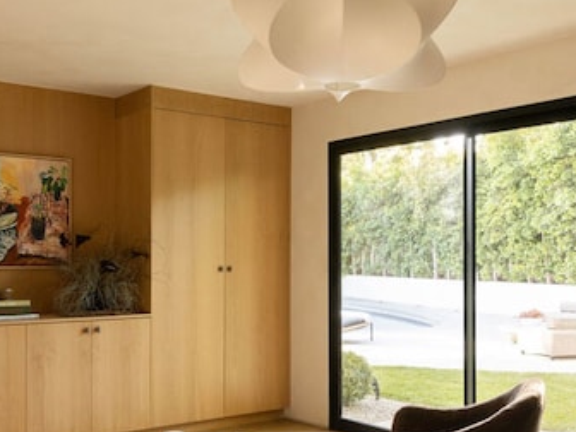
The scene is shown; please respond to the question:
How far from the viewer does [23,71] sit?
177 inches

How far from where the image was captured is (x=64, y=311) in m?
4.70

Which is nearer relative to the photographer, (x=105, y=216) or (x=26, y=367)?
(x=26, y=367)

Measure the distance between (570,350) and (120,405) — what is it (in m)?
2.75

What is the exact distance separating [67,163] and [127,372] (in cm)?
153

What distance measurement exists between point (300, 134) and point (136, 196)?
53.4 inches

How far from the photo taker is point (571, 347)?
3.95 m

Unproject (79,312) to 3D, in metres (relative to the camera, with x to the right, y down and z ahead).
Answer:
(-1.38, 0.64, 4.67)

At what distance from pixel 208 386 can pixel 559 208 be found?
2.61 meters

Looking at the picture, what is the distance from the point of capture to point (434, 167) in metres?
4.65

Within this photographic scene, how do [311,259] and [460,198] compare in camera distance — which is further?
[311,259]

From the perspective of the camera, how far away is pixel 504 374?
13.9 feet

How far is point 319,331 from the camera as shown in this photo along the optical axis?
5297mm

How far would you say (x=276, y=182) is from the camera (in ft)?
18.2

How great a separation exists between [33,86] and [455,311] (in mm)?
3163

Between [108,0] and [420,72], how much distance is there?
1620 mm

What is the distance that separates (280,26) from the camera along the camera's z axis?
76.7 inches

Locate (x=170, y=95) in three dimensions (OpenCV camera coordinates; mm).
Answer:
(-808, -824, 4963)

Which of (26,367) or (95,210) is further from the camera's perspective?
(95,210)

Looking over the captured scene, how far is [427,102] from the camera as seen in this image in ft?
15.1

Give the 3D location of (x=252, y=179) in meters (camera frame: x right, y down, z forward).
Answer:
(-0.27, -0.27, 5.39)
